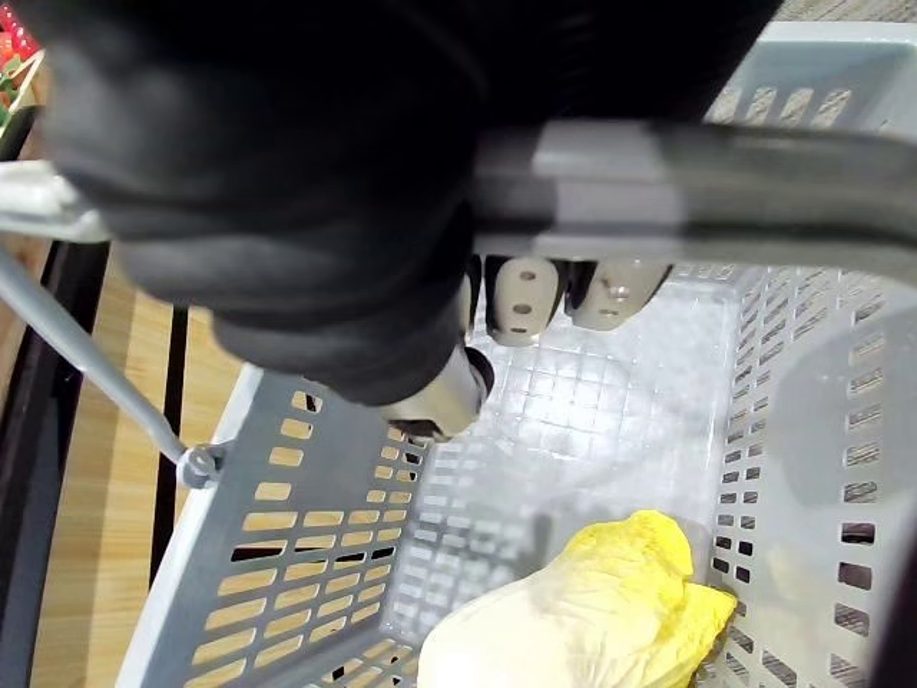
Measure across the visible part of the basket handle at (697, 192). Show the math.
Actual size ≈ 1.6 cm
Endpoints: (692, 261), (702, 124)
Size in pixels = sqrt((702 - 692)^2 + (261 - 124)^2) = 137 px
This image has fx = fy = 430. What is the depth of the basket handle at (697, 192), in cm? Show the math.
Depth = focal length * actual size / size in pixels = 430 * 1.6 / 137 = 5.0 cm
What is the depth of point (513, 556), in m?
0.31
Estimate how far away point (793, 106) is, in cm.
17.9
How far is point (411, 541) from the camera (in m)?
0.33
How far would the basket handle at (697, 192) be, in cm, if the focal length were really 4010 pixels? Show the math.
Depth = focal length * actual size / size in pixels = 4010 * 1.6 / 137 = 46.8 cm
